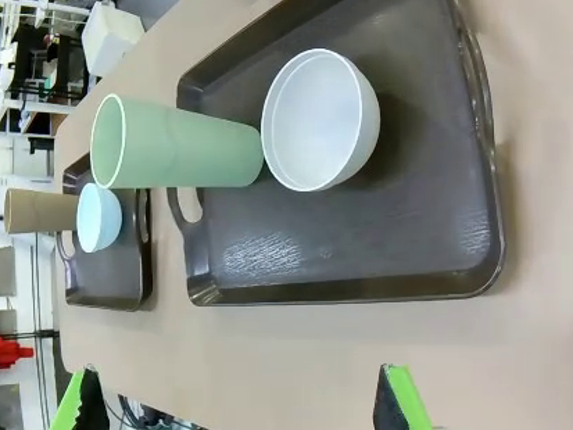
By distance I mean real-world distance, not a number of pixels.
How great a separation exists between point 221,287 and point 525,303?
35.1 centimetres

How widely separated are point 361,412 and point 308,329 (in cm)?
9.5

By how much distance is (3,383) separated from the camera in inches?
144.15

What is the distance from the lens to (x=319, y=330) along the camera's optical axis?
0.454m

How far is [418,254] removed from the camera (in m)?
0.376

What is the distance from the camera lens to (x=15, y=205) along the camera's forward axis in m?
0.799

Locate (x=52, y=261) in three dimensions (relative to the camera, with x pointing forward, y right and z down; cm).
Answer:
(398.9, -200.6, 38.9)

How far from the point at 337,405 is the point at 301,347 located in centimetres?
6.8

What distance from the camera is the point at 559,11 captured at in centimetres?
29.0

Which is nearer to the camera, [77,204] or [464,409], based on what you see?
[464,409]

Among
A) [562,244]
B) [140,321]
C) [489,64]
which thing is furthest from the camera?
[140,321]

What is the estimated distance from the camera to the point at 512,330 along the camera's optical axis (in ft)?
1.035

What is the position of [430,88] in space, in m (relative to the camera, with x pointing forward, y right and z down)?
(0.369, 0.112, -0.097)

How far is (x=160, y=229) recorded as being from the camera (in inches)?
27.49

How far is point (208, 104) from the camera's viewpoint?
0.600 metres

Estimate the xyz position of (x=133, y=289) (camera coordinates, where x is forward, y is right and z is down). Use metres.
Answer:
(0.762, -0.239, 0.116)

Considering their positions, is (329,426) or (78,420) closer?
(78,420)

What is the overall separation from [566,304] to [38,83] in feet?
10.243

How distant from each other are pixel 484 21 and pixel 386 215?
171 mm

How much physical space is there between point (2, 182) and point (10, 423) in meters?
2.106

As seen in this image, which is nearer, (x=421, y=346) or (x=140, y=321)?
(x=421, y=346)

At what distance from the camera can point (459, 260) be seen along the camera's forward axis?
0.349 m

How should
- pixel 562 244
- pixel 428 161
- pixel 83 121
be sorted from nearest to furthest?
pixel 562 244 → pixel 428 161 → pixel 83 121
